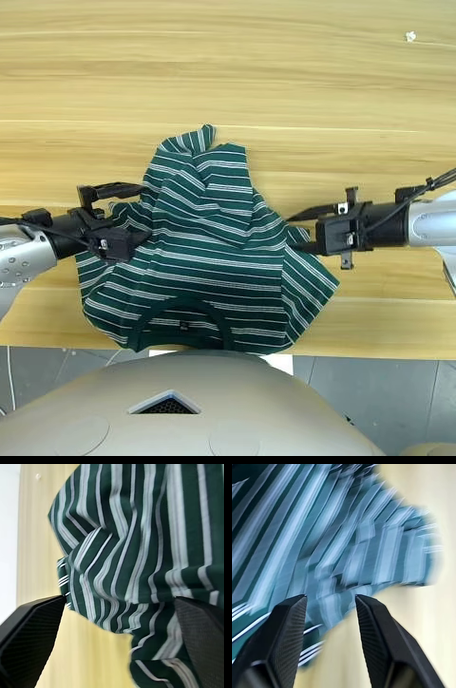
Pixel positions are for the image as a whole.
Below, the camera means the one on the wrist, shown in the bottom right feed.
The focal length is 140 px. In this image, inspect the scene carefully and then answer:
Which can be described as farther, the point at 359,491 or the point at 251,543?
the point at 359,491

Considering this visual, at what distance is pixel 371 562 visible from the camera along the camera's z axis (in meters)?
0.211

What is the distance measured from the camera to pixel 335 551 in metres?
0.192

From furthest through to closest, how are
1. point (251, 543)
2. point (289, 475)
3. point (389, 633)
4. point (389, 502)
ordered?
point (389, 502)
point (289, 475)
point (251, 543)
point (389, 633)

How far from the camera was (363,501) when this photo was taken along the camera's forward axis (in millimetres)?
239

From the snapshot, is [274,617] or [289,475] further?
[289,475]

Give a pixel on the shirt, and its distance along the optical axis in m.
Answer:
(276, 534), 0.167 m

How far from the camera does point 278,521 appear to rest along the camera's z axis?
0.173 metres

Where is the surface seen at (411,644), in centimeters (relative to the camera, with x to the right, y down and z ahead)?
(2.8, 2.8, 5.9)

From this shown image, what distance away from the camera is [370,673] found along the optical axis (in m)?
0.068

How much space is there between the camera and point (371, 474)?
264 mm

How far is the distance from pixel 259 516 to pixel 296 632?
15.6 cm

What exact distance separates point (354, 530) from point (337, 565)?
6.5 cm

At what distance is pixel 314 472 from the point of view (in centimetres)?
21.5

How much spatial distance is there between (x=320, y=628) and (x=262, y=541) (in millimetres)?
119

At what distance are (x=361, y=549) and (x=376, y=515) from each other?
73 millimetres

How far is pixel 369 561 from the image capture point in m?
0.210

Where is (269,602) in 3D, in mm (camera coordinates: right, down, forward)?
(-78, 27, 141)
